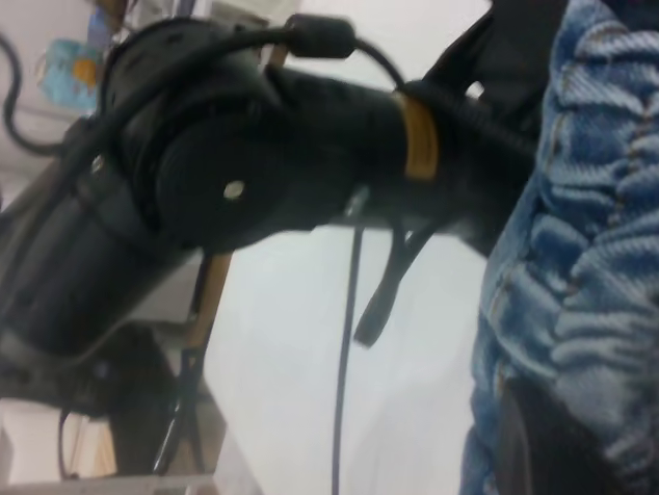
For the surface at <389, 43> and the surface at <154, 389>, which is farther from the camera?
surface at <154, 389>
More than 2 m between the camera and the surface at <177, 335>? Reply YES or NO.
YES
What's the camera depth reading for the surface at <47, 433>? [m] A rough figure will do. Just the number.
3.4
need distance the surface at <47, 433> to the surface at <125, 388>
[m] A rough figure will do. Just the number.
1.0
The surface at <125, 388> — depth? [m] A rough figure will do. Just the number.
2.7
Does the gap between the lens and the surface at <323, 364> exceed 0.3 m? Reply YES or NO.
YES
